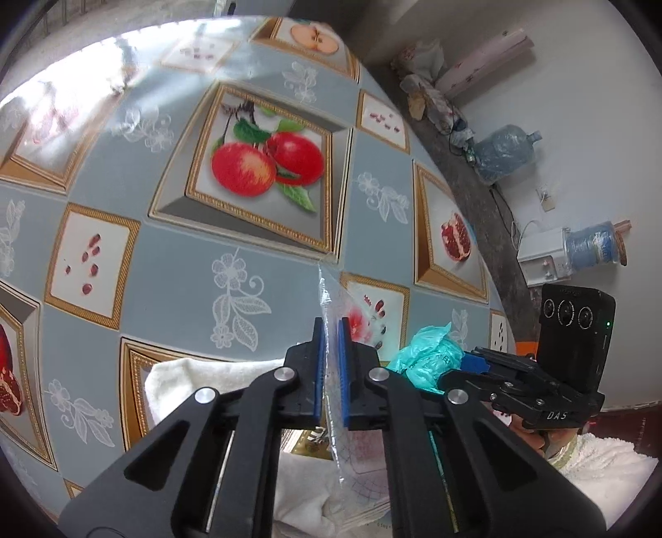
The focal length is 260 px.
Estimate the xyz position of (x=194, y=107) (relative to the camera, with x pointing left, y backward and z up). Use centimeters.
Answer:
(10.8, -14.8, 12.2)

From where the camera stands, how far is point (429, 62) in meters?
1.012

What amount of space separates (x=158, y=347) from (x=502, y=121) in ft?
5.927

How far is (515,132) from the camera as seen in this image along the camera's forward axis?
0.988 metres

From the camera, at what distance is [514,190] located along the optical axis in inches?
52.70

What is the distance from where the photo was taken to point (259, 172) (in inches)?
6.51

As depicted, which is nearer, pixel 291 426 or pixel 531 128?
pixel 291 426

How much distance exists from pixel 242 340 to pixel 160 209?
0.318 ft

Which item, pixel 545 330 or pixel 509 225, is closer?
pixel 545 330

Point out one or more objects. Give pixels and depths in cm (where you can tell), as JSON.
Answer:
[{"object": "white towel", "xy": [195, 385]}, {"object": "dispenser", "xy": [542, 261], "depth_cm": 120.0}, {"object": "table", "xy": [174, 257], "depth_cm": 13.0}, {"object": "clear plastic wrapper", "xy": [352, 447]}]

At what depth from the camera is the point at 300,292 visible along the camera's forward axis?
0.164 meters

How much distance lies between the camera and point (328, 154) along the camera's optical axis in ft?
0.643

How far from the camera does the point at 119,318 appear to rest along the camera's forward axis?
0.107 meters

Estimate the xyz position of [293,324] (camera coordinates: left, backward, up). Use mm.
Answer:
(26, -157, -39)

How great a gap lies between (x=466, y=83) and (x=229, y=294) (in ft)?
5.307

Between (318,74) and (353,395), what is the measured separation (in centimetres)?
27.8

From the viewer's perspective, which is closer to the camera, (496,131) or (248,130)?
(248,130)

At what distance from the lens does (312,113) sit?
19.7 centimetres
